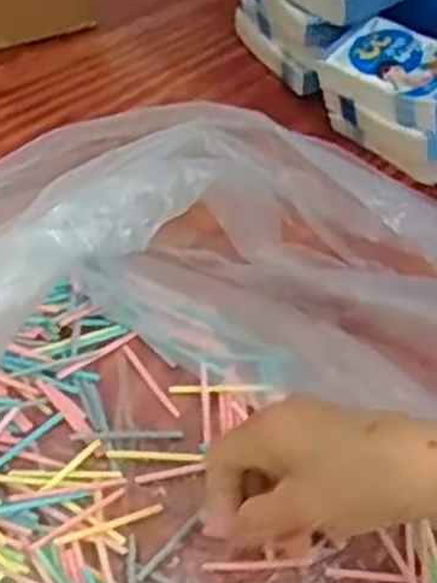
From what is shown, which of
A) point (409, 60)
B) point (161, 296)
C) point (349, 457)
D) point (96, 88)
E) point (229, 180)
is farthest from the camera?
point (96, 88)

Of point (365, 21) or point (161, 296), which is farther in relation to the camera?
point (365, 21)

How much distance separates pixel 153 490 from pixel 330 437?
0.13m

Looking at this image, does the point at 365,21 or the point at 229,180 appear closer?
the point at 229,180

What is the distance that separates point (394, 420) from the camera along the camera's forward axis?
36.7cm

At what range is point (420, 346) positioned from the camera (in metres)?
0.46

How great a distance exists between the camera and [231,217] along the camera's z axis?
50.9 centimetres

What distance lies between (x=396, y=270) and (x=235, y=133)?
0.399 ft

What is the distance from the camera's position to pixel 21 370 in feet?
1.68

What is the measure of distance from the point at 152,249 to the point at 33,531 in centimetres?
19.7

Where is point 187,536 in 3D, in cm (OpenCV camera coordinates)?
(-1.7, 12.9, 43.7)

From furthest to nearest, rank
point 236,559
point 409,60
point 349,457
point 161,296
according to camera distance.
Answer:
point 409,60 → point 161,296 → point 236,559 → point 349,457

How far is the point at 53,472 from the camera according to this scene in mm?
465

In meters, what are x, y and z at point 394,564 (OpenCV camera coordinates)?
(0.092, 0.142, 0.425)

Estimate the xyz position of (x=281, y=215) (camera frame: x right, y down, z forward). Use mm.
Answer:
(39, -47, 534)

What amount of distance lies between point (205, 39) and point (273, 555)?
494mm

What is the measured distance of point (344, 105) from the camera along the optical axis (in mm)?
658

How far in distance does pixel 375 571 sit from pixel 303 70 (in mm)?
427

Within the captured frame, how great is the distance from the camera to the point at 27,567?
40.9cm

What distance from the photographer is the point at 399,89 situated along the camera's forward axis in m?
0.62

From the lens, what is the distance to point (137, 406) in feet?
1.64

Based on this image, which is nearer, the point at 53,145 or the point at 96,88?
the point at 53,145

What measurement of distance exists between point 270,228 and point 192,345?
3.48 inches
